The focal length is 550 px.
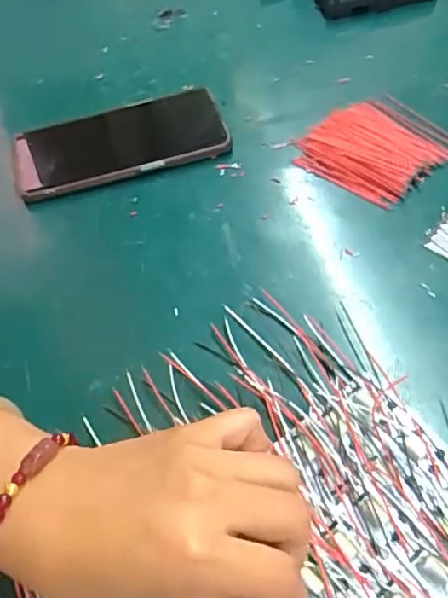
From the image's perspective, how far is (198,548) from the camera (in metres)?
0.191

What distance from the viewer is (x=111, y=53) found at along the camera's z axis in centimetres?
52.7

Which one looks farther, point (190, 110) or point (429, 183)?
point (190, 110)

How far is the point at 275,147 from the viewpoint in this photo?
0.430 meters

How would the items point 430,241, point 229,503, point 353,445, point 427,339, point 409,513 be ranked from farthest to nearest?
1. point 430,241
2. point 427,339
3. point 353,445
4. point 409,513
5. point 229,503

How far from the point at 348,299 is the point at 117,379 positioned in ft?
0.496

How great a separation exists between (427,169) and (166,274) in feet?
0.655

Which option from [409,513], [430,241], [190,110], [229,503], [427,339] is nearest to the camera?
[229,503]

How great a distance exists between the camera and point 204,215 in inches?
15.70

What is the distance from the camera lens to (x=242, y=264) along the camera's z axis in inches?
14.56

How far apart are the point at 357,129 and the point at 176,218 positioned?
0.149 meters

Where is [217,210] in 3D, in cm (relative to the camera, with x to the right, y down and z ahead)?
(-0.4, -6.4, 40.0)

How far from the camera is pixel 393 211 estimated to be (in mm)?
385

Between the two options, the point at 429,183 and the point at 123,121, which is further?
the point at 123,121

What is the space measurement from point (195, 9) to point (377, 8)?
0.169 metres

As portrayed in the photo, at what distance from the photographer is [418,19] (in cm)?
51.9

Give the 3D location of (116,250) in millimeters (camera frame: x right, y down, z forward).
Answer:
(-77, -35, 397)

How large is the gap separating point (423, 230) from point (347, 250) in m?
0.054

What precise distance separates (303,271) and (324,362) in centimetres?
6.7

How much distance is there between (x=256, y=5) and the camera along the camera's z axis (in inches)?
21.36

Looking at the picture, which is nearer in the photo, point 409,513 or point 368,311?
point 409,513

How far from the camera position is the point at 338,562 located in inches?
9.88

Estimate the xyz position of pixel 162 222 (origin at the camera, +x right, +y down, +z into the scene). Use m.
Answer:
(-0.044, -0.055, 0.398)
